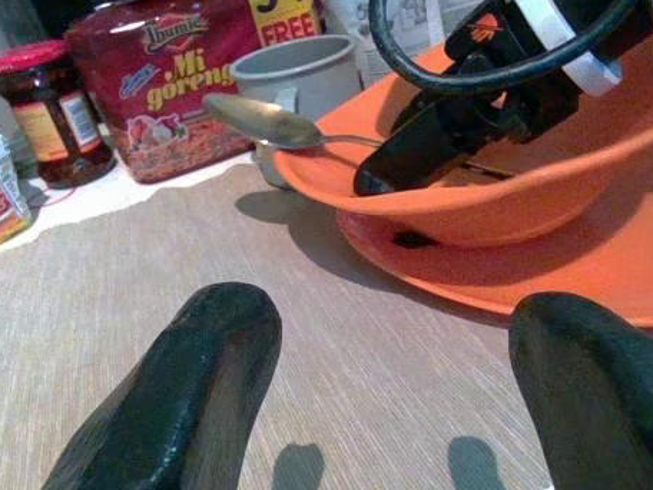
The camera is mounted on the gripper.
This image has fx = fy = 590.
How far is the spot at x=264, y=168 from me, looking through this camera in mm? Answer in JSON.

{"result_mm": 406}

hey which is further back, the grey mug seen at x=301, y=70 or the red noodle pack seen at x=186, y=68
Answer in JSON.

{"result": "red noodle pack"}

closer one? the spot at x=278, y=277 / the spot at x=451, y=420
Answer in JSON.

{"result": "spot at x=451, y=420"}

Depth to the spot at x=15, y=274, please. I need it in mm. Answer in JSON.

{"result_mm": 374}

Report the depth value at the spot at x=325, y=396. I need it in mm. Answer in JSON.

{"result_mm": 225}

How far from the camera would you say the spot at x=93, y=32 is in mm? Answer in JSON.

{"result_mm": 413}

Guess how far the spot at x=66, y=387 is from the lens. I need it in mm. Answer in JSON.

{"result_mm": 266}

